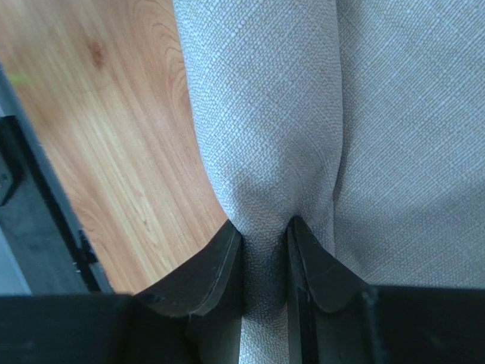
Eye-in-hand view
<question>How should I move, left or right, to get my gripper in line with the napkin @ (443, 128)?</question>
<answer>right</answer>
